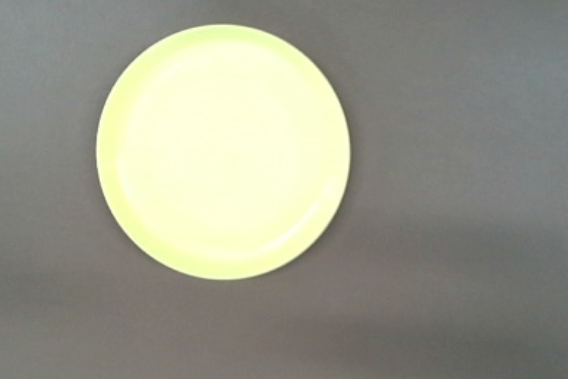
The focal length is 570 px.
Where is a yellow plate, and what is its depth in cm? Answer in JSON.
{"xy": [224, 154], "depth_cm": 43.1}
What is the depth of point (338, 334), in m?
0.46
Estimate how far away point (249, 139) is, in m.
0.43
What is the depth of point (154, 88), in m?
0.42
